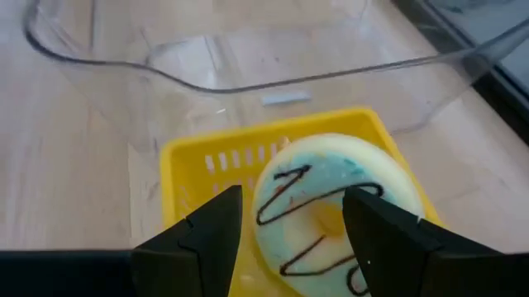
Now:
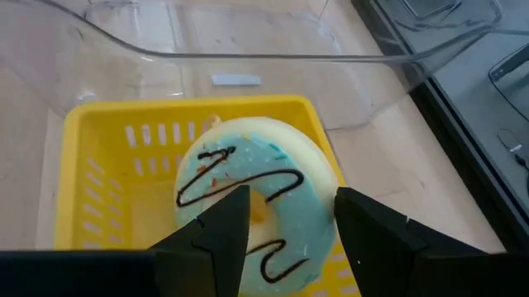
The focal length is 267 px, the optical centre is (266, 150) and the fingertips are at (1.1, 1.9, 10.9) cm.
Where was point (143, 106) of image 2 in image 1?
[218, 137]
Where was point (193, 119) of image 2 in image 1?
[263, 142]
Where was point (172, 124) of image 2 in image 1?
[244, 149]
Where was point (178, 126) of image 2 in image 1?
[250, 150]
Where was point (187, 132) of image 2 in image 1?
[258, 154]
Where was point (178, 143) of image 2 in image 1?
[251, 166]
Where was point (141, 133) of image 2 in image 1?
[218, 160]
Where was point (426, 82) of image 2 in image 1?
[492, 70]
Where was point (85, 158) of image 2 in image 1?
[178, 187]
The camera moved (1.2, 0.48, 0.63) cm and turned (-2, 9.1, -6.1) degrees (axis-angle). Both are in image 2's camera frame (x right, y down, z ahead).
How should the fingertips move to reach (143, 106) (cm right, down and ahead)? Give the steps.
Same point in image 1: (218, 137)
Lens distortion: small
With the camera's turn undone = (218, 137) rotated by (2, -9.1, 6.1) degrees = (175, 119)
Shift in x = 175 - 143 = 32 px
Pixels from centre = 175 - 266 = -91 px
Depth = (focal length * move right - pixels from centre * move ahead) / shift = (267 * 1.2 - (-91) * 0.63) / 32 = (320.4 - (-57.33)) / 32 = 377.73 / 32 = 11.8 cm
Right of the camera = (x - centre x) * depth / focal length = (143 - 266) * 11.8 / 267 = -5.4 cm
Down from the camera = (y - centre y) * depth / focal length = (106 - 150) * 11.8 / 267 = -1.9 cm
Offset = (right, down, depth) - fingertips = (-5.4, -1.9, 11.8) - (1.1, 1.9, 10.9) = (-6.5, -3.8, 0.9) cm
Between the fingers? no
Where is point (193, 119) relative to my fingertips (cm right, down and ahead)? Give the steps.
Same point in image 1: (263, 142)
Lens distortion: small
With the camera's turn undone = (263, 142) rotated by (2, -9.1, 6.1) degrees = (222, 130)
Shift in x = 222 - 193 = 29 px
Pixels from centre = 222 - 266 = -44 px
Depth = (focal length * move right - pixels from centre * move ahead) / shift = (267 * 1.2 - (-44) * 0.63) / 29 = (320.4 - (-27.72)) / 29 = 348.12 / 29 = 12.0 cm
Right of the camera = (x - centre x) * depth / focal length = (193 - 266) * 12.0 / 267 = -3.3 cm
Down from the camera = (y - centre y) * depth / focal length = (119 - 150) * 12.0 / 267 = -1.4 cm
Offset = (right, down, depth) - fingertips = (-3.3, -1.4, 12.0) - (1.1, 1.9, 10.9) = (-4.4, -3.3, 1.1) cm
Between the fingers? no
